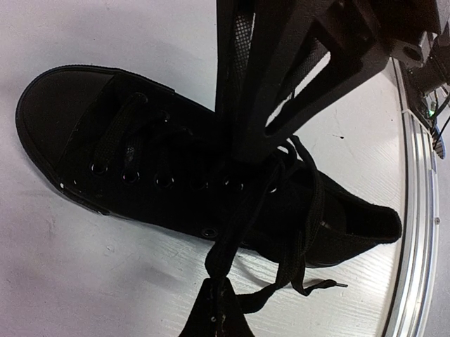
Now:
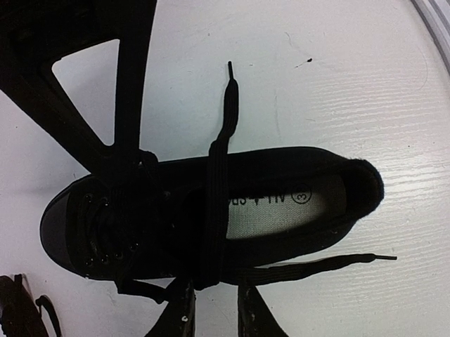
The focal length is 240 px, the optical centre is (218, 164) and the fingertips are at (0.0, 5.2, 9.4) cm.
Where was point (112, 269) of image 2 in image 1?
[122, 196]
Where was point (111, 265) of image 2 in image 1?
[133, 189]
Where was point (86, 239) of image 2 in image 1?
[123, 138]
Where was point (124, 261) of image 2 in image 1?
[159, 193]
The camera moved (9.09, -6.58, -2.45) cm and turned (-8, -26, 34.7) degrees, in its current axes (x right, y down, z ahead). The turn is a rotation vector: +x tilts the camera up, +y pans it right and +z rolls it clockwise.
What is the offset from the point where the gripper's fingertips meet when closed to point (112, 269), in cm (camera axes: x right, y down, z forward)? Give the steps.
Match in image 1: (122, 196)
Lens distortion: too large to triangulate
Depth ~ 14.1 cm
Right of the camera ~ -7.3 cm
Down from the camera ~ 7.2 cm
From the fingertips = (right, down, depth) - fingertips = (-7.3, 7.2, 14.1) - (0.0, 5.2, 9.4) = (-7.3, 2.0, 4.7) cm
Between the fingers? no
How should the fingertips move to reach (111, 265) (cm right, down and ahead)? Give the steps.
Match in image 1: (133, 189)
Lens distortion: too large to triangulate
Depth ~ 14.0 cm
Right of the camera ~ -7.2 cm
Down from the camera ~ 6.8 cm
From the fingertips = (right, down, depth) - fingertips = (-7.2, 6.8, 14.0) - (0.0, 5.2, 9.4) = (-7.2, 1.6, 4.6) cm
Between the fingers? no
